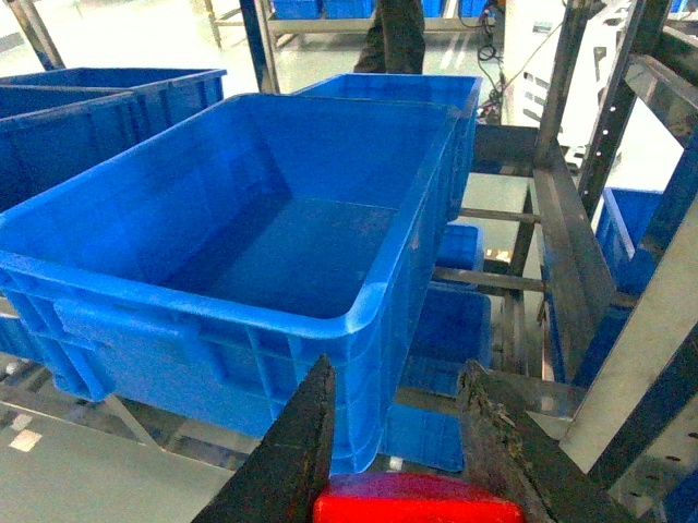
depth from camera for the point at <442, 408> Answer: The camera is 407 mm from the point at <442, 408>.
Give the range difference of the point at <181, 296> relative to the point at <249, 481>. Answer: The point at <181, 296> sits 194 mm further back.
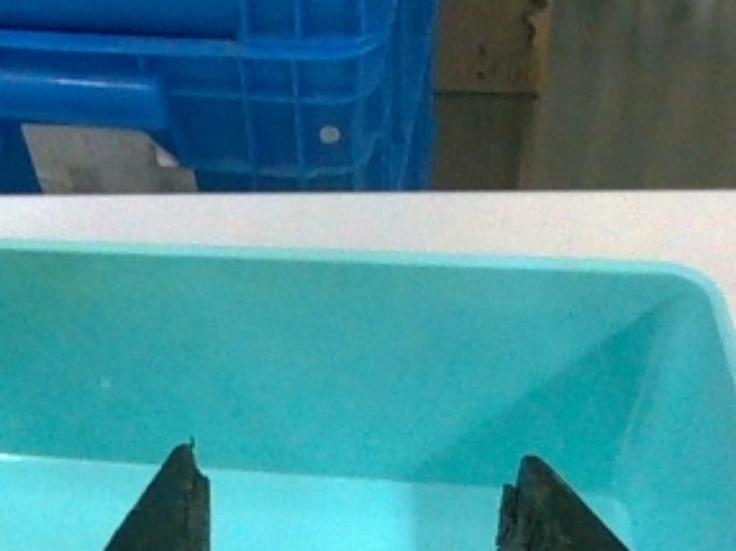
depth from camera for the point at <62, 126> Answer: The camera is 541 mm from the point at <62, 126>.
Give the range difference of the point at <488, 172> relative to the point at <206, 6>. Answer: The point at <488, 172> sits 546 mm further back.
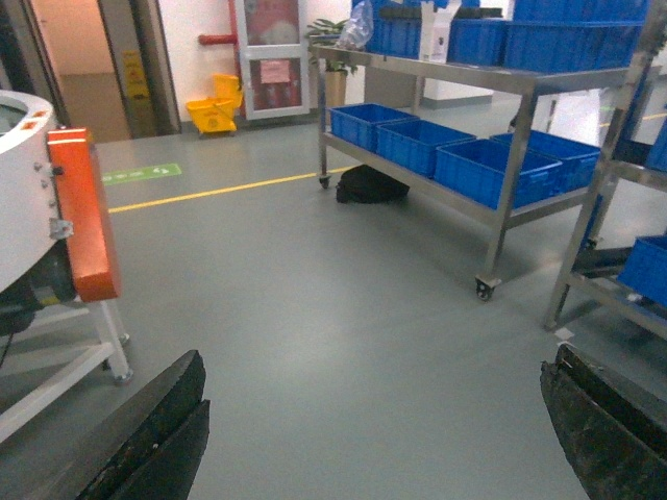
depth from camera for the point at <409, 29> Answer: The camera is 1954 mm from the point at <409, 29>.
